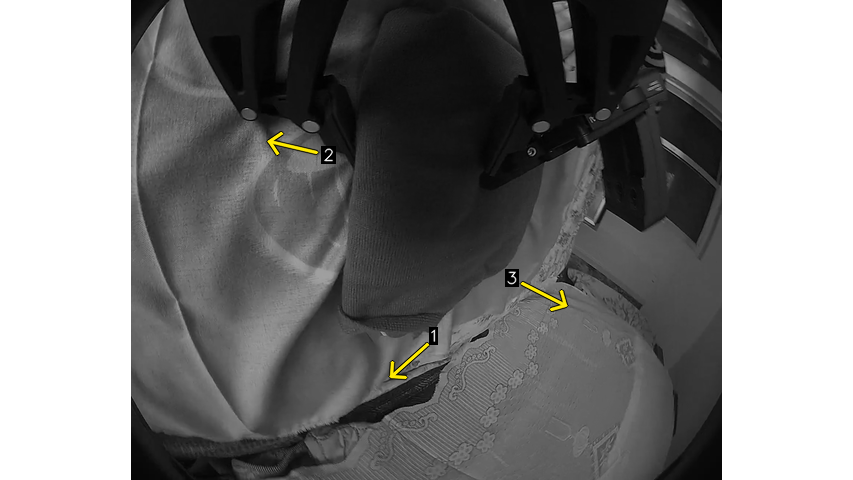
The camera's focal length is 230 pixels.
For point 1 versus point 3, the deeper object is point 3.
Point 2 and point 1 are 26.6 centimeters apart.
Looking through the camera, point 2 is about 7.3 centimeters away.
